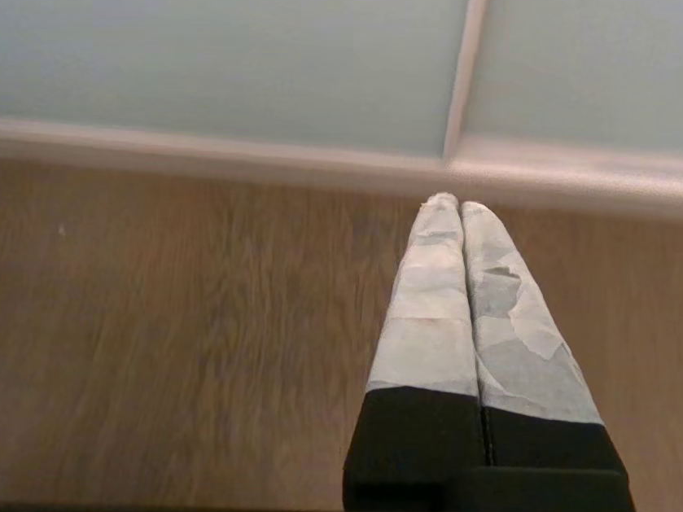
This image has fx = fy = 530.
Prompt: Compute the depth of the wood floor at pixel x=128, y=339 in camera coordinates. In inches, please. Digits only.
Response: 29.1

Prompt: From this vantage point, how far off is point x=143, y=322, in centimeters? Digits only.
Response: 74.7

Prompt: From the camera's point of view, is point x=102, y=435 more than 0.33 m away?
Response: Yes

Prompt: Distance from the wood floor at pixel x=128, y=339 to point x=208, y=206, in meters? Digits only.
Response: 0.213

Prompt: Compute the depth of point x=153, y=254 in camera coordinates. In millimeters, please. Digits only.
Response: 781

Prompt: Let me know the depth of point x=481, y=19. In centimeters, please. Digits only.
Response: 46.8

